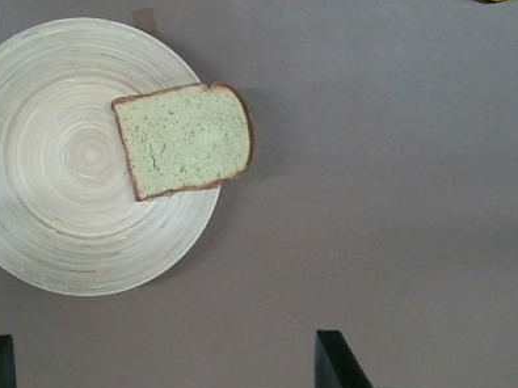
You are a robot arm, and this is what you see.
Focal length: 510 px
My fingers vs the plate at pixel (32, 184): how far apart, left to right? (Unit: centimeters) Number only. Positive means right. -18.0
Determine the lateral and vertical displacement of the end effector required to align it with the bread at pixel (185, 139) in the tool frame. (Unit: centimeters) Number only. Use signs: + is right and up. [-0.5, 4.1]
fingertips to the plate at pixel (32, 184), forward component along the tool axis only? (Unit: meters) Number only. 0.411
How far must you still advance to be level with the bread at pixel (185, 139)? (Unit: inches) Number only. 14.7
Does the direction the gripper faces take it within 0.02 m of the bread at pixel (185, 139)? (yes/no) no
